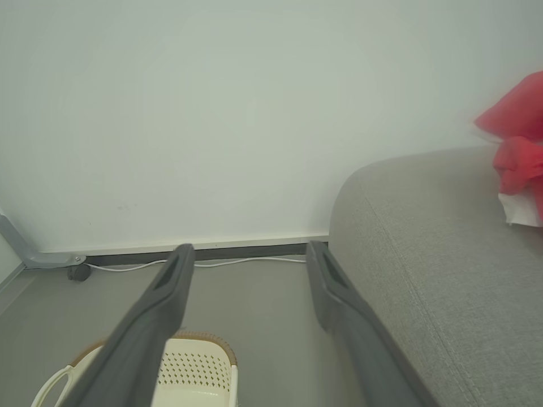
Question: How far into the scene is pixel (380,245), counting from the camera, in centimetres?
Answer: 36.8 cm.

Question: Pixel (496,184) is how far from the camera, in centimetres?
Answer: 37.3 cm.

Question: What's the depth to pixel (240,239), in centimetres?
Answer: 86.1 cm.

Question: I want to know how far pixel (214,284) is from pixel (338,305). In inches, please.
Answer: 30.4 in.

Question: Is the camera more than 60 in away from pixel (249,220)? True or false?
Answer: False.

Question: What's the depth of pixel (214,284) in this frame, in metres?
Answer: 0.799 m.

